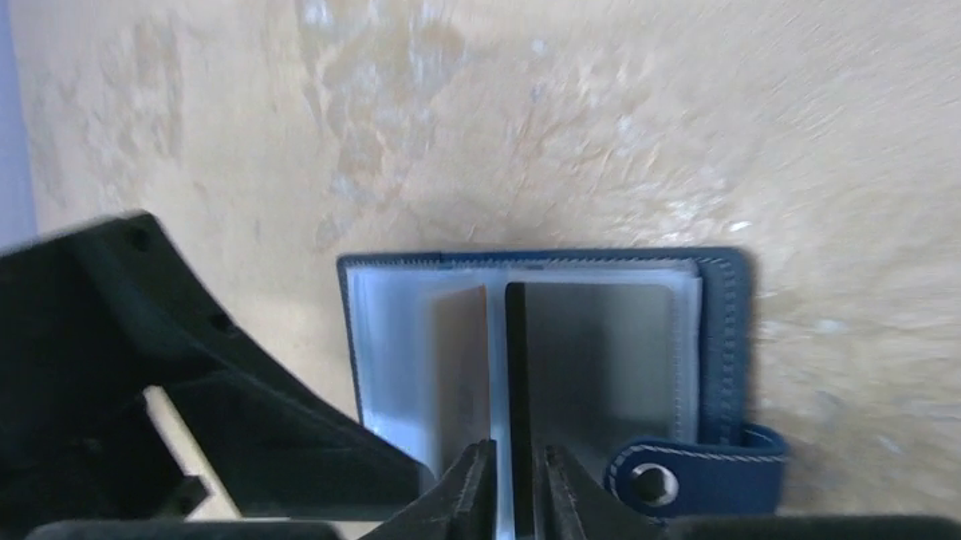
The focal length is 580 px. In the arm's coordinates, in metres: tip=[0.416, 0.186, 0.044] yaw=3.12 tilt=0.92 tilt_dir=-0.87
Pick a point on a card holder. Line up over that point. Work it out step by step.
Card holder: at (528, 347)
Where the gripper would land: (579, 404)
Gap right in the image ≈ -0.019 m
Gap up in the image ≈ 0.015 m
Image right, in the arm's axes = (cos(yaw), sin(yaw)) = (cos(3.12), sin(3.12)) = (-1.000, 0.022)
Image up, in the arm's axes = (-sin(yaw), cos(yaw)) = (-0.022, -1.000)
Move = gap right × image right + gap up × image up = -0.019 × (-1.000, 0.022) + 0.015 × (-0.022, -1.000) = (0.019, -0.015) m
New position = tip + move = (0.416, 0.186) + (0.019, -0.015) = (0.435, 0.171) m
Length of the move = √(0.019² + (-0.015)²) = 0.024 m
Lined up already (within 0.02 m)? 0.024 ≥ 0.02, so no
